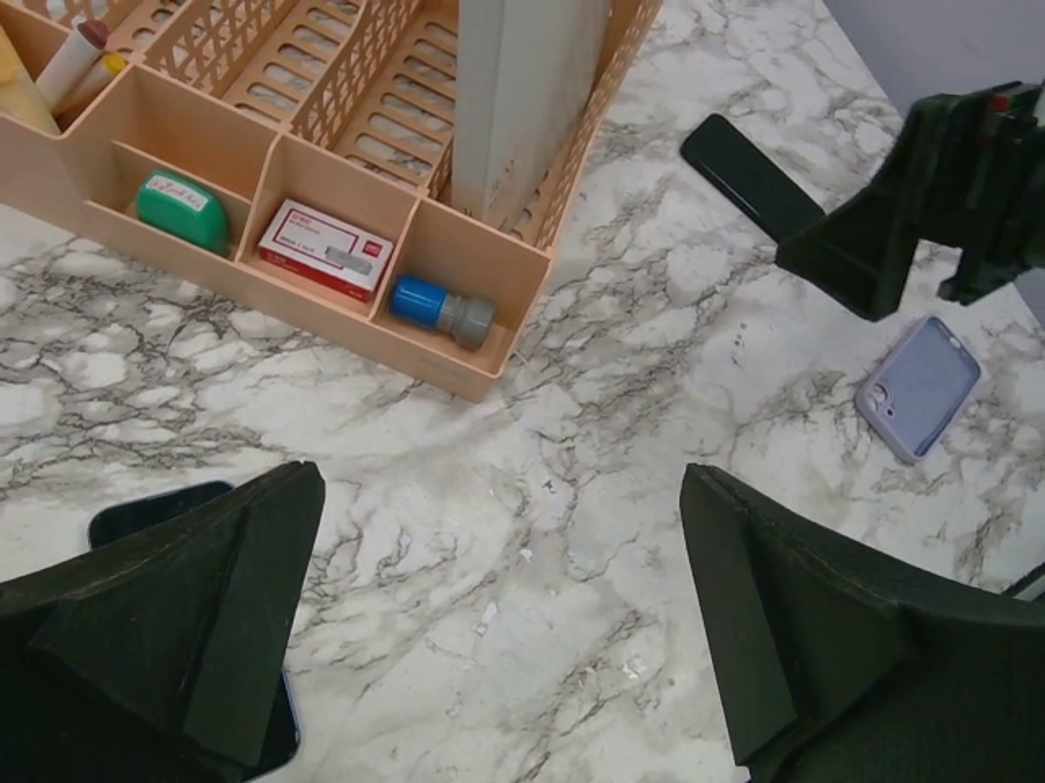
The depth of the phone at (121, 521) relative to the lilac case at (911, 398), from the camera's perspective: closer.
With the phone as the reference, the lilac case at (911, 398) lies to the right in the picture.
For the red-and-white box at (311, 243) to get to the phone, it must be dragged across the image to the left.
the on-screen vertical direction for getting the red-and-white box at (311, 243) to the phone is down
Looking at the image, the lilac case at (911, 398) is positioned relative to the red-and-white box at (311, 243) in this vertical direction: down.
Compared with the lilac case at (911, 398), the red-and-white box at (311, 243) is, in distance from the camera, closer.
